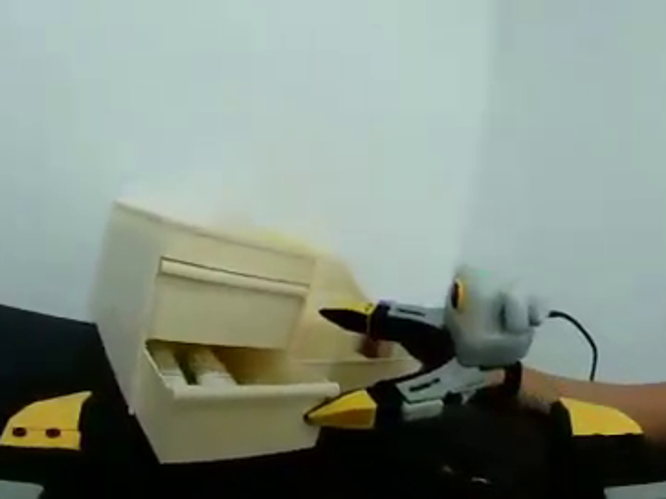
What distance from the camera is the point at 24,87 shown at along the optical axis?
29.3 cm

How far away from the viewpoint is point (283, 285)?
31.0cm

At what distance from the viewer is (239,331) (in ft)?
0.956

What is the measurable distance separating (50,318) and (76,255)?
0.262ft

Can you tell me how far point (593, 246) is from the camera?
2.134 feet

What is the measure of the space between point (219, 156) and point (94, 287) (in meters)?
0.226

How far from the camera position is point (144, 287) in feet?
0.823

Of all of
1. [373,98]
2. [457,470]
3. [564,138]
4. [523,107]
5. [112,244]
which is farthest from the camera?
[523,107]

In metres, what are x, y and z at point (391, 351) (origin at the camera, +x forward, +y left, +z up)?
(0.477, -0.075, -0.129)

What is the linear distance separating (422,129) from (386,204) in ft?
0.590

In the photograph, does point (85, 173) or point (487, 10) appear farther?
point (487, 10)

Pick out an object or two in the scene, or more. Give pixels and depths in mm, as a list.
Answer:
- cream drawer cabinet (204, 270): 263 mm

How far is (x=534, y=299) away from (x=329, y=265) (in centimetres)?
36.8

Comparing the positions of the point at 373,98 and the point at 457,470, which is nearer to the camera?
the point at 457,470

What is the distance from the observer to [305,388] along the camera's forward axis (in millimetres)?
255

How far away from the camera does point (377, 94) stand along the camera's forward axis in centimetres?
63.3

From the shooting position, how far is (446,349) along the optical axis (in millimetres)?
326

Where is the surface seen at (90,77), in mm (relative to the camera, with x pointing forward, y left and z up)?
(343, 271, 190)
